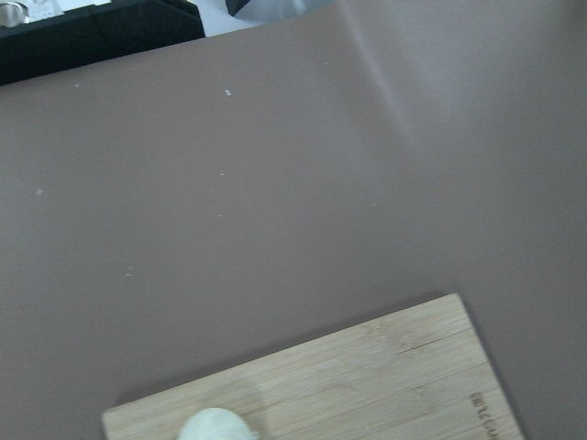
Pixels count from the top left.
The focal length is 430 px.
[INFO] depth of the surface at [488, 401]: 36.8 cm
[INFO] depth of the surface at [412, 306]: 40.5 cm
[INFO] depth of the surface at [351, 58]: 48.2 cm
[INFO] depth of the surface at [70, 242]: 41.1 cm
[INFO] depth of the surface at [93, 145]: 44.1 cm
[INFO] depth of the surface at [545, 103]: 47.3 cm
